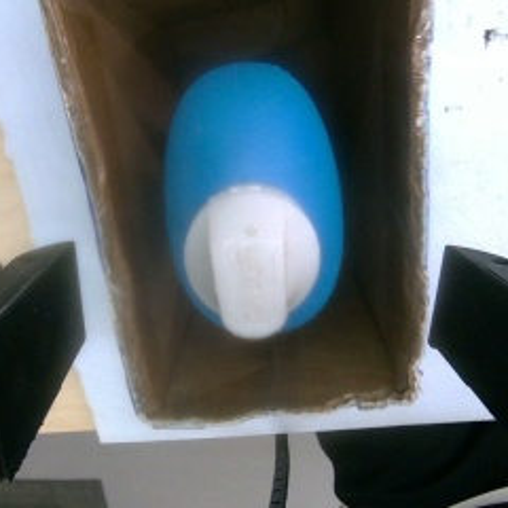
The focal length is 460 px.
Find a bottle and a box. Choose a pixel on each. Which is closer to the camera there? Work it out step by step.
Bottle: at (252, 200), depth ≈ 10.6 cm
Box: at (134, 47), depth ≈ 19.4 cm
Depths: 10.6 < 19.4
Closer: bottle
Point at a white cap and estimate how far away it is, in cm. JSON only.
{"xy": [252, 246], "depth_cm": 10.0}
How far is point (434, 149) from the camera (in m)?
0.276
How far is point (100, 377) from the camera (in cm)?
35.8
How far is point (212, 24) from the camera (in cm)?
27.0
